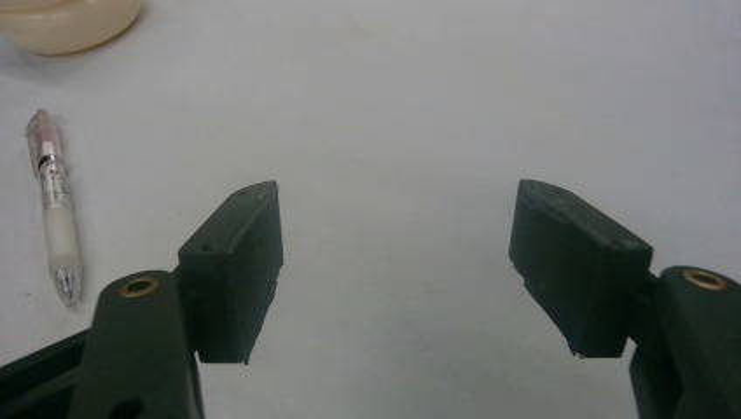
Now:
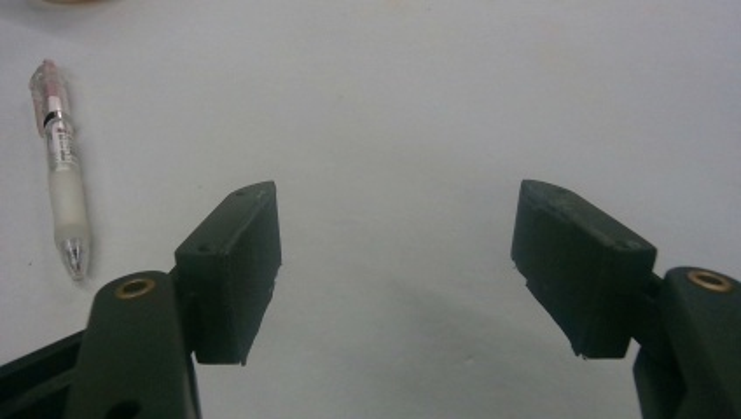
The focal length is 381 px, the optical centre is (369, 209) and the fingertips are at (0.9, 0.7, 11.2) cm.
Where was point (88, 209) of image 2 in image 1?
[79, 241]
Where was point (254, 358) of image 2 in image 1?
[256, 361]
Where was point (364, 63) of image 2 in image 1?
[335, 85]
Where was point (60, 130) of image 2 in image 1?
[53, 171]
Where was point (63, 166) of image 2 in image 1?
[56, 204]
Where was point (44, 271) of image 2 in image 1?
[40, 299]
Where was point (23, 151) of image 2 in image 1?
[20, 192]
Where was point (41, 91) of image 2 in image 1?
[35, 138]
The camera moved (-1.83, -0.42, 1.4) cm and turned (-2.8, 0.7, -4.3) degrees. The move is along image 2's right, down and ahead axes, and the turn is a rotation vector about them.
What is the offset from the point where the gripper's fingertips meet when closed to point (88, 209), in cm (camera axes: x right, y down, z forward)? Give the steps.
In image 1: (79, 241)
Lens distortion: small
Without the rotation = (79, 241) rotated by (2.8, -0.7, 4.3) degrees = (71, 200)
Disparity in x = 71 − 88 = -17 px
Pixels from centre = 71 − 369 = -298 px
Depth = (focal length × move right − pixels from centre × move ahead) / disparity = (381 × (-1.83) − (-298) × 1.4) / (-17) = (-697.23 − (-417.2)) / (-17) = -280.03 / (-17) = 16.5 cm
Right of the camera = (x − centre x) × depth / focal length = (88 − 369) × 16.5 / 381 = -12.2 cm
Down from the camera = (y − centre y) × depth / focal length = (209 − 209) × 16.5 / 381 = 0.0 cm
Offset = (right, down, depth) − fingertips = (-12.2, 0.0, 16.5) − (0.9, 0.7, 11.2) = (-13.1, -0.7, 5.3) cm
Would closing now pinch that exact spot? no
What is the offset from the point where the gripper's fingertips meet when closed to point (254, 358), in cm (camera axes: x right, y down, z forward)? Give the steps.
In image 1: (256, 361)
Lens distortion: small
Without the rotation = (256, 361) rotated by (2.8, -0.7, 4.3) degrees = (243, 331)
Disparity in y = 331 − 358 = -27 px
Pixels from centre = 331 − 209 = 122 px
Depth = (focal length × move down − pixels from centre × move ahead) / disparity = (381 × (-0.42) − 122 × 1.4) / (-27) = (-160.02 − 170.8) / (-27) = -330.82 / (-27) = 12.3 cm
Right of the camera = (x − centre x) × depth / focal length = (254 − 369) × 12.3 / 381 = -3.7 cm
Down from the camera = (y − centre y) × depth / focal length = (358 − 209) × 12.3 / 381 = 4.8 cm
Offset = (right, down, depth) − fingertips = (-3.7, 4.8, 12.3) − (0.9, 0.7, 11.2) = (-4.6, 4.1, 1.1) cm
Would closing now pinch that exact spot? no
